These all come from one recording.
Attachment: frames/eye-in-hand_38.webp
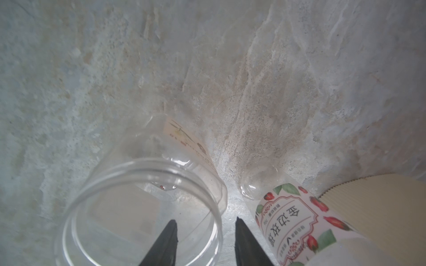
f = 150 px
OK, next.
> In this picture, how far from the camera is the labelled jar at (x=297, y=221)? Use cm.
Roughly 12.0 centimeters
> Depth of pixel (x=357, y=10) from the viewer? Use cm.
Roughly 17.0 centimeters
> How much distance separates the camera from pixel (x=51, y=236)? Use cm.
Roughly 18.2 centimeters
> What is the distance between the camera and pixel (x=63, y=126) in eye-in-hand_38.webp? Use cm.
Roughly 14.9 centimeters
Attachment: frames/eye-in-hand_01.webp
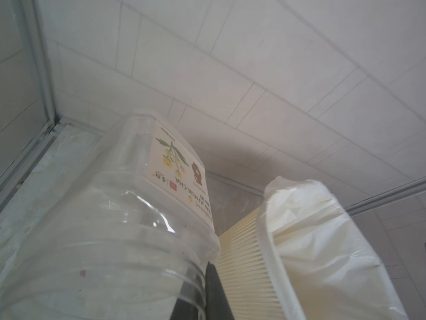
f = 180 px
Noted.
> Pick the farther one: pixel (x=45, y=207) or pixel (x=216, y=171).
Pixel (x=216, y=171)
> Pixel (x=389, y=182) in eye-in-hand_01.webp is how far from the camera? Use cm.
Roughly 71.1 centimeters
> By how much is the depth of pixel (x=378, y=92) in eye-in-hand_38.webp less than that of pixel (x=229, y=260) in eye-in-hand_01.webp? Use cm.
9.7 centimeters
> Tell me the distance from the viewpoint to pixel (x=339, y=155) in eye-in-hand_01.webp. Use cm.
Roughly 62.3 centimeters
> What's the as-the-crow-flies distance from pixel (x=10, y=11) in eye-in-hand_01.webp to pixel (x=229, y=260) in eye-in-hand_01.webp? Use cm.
Roughly 52.2 centimeters
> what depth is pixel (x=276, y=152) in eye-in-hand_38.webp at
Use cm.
Roughly 20.6 centimeters
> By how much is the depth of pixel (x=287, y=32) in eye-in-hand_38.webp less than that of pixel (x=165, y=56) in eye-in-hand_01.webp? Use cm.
25.9 centimeters
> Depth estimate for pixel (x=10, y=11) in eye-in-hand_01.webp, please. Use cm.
Roughly 27.4 centimeters
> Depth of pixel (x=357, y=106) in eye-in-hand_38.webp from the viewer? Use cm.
Roughly 21.0 centimeters
